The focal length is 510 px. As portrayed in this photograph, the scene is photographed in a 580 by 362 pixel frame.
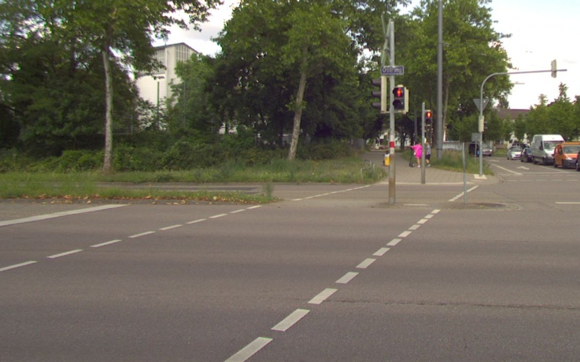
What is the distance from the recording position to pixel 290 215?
10.6 metres

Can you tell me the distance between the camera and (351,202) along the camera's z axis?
1293 cm

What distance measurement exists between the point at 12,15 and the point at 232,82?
1369cm

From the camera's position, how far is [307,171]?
2435 cm

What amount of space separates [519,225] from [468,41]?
28.8m

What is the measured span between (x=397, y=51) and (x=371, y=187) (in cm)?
1085

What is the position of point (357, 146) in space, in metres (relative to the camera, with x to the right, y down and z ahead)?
(7.26, -3.56, 53.09)

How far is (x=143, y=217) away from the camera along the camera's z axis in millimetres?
10735

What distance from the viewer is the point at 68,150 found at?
30.2 m

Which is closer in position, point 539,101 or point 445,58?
point 445,58

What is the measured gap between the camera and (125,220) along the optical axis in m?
10.2

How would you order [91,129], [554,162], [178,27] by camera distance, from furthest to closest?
[554,162]
[91,129]
[178,27]

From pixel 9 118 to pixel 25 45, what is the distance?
17.9 feet

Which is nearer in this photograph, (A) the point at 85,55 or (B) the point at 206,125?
(A) the point at 85,55

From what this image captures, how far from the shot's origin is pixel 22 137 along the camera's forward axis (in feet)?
94.0

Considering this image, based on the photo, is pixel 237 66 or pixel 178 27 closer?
pixel 178 27

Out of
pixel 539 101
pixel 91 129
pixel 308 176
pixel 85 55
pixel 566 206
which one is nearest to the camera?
pixel 566 206

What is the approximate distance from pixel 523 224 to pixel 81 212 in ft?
29.7

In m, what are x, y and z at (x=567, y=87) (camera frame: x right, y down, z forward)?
(27.18, -8.75, 46.29)

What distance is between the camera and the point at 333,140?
39242 millimetres

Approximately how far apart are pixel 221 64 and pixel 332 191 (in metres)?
17.7

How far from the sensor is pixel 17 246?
7.98 meters

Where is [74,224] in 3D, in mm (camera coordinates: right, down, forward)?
(-3856, 747, 9844)
